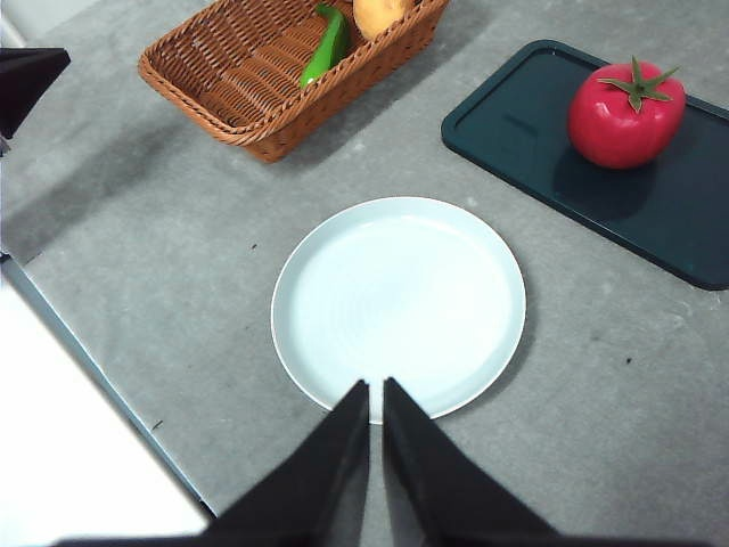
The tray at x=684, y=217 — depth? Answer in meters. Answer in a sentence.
The distance from the camera to the tray at x=684, y=217 is 0.386 m.
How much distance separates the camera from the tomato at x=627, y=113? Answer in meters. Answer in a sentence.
The scene depth at the tomato at x=627, y=113 is 0.369 m.
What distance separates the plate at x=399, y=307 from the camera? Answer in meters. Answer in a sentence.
The camera is separated from the plate at x=399, y=307 by 0.386 m.
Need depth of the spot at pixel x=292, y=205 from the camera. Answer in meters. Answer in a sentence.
The image puts the spot at pixel x=292, y=205 at a depth of 0.458 m.
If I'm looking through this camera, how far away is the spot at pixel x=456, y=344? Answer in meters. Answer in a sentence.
As far as I can tell, the spot at pixel x=456, y=344 is 0.364 m from the camera.
